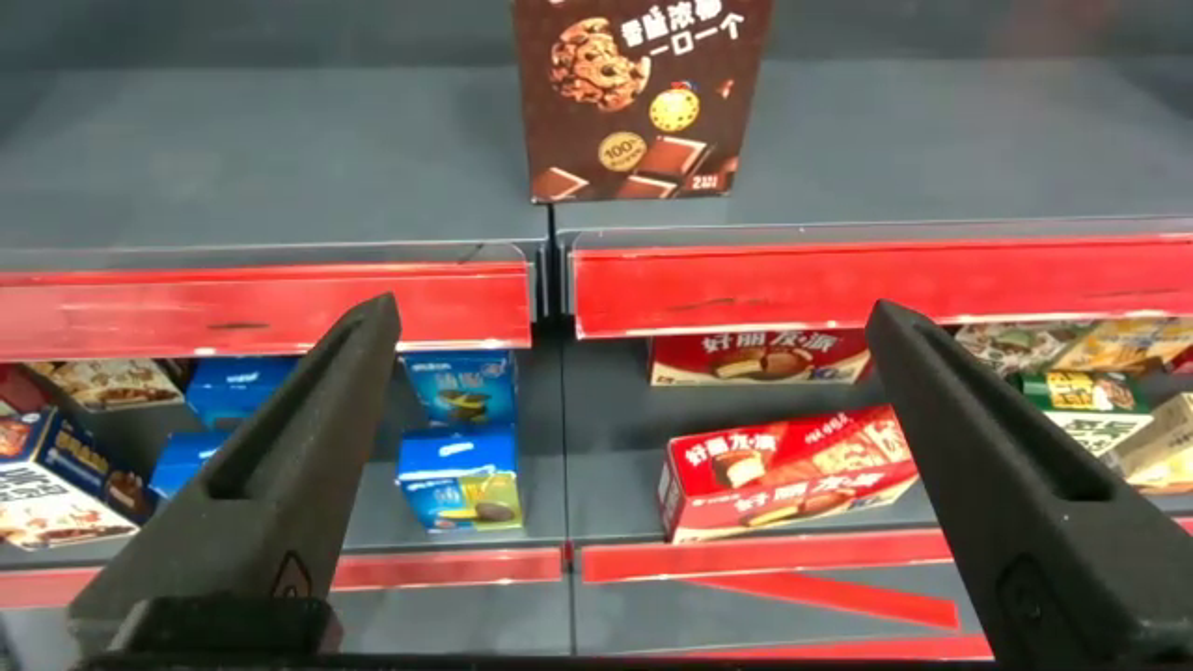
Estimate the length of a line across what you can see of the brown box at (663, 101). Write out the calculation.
True span ≈ 9.6 cm
Edges: (522, 101), (752, 101)
Apparent span = 752 - 522 = 230 px
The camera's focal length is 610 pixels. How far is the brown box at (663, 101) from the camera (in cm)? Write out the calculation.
Depth = focal length × true span / apparent span = 610 × 9.6 / 230 = 25.5 cm
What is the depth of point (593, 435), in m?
0.664
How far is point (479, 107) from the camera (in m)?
0.323
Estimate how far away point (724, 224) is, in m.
0.275
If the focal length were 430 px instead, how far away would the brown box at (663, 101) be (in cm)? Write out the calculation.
Depth = focal length × true span / apparent span = 430 × 9.6 / 230 = 17.9 cm
